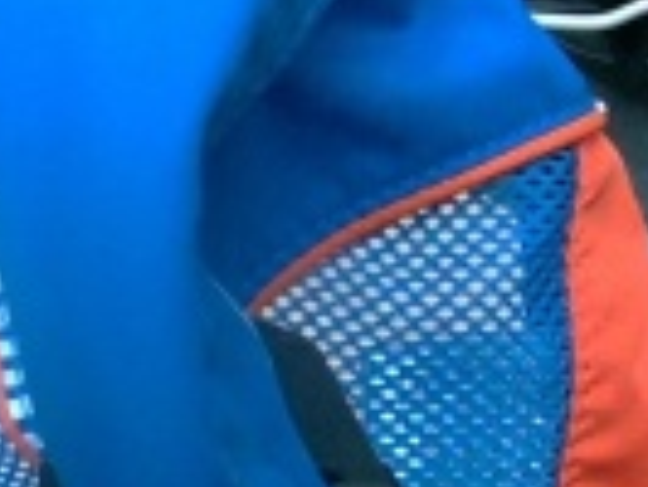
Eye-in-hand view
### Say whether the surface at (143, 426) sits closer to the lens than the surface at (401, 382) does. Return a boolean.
true

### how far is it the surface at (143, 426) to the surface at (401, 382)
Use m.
0.056 m

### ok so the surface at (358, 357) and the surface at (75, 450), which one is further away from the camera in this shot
the surface at (358, 357)

